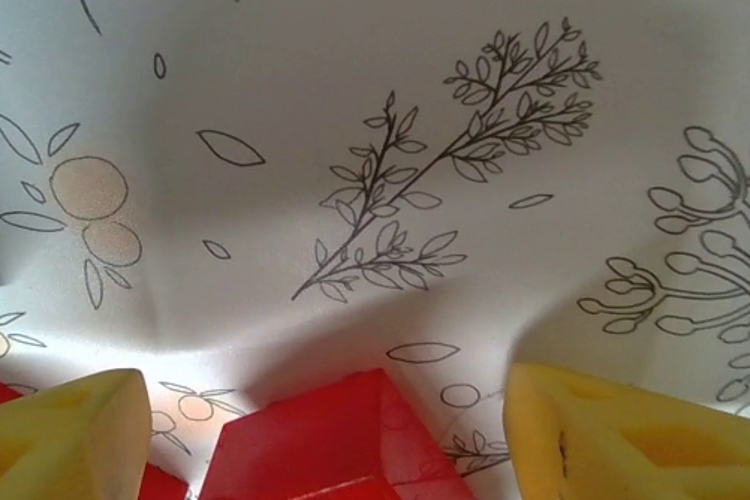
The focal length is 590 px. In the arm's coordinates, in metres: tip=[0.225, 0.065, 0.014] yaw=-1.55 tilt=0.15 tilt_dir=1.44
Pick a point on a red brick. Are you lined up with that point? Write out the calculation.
Red brick: at (316, 467)
Spot straight below the gripper: (327, 392)
Error right in the picture ≈ 0.001 m
Error up in the picture ≈ -0.002 m
Picture right, in the arm's axes = (cos(yaw), sin(yaw)) = (cos(-1.55), sin(-1.55)) = (0.021, -1.000)
Picture up, in the arm's axes = (-sin(yaw), cos(yaw)) = (1.000, 0.021)
Move = error right × picture right + error up × picture up = 0.001 × (0.021, -1.000) + (-0.002) × (1.000, 0.021) = (-0.002, -0.001) m
New position = tip + move = (0.225, 0.065) + (-0.002, -0.001) = (0.223, 0.064) m
Distance to move = √((-0.002)² + (-0.001)²) = 0.002 m
Lined up (within 0.02 m)? 0.002 < 0.02, so yes
